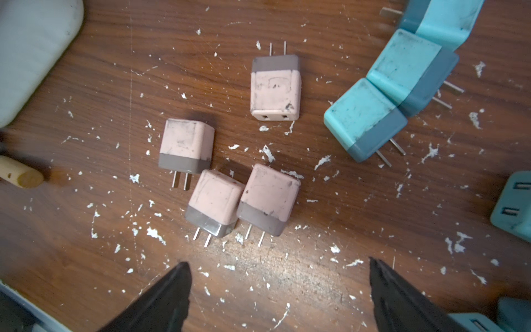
Relative to my fingers, the teal plug @ (364, 120) is on my right.
To point straight at the teal plug @ (364, 120), the robot's hand shifts in its camera picture up.
Measured along the approach axis, the fingertips are short of the teal plug @ (364, 120) by 74 millimetres.
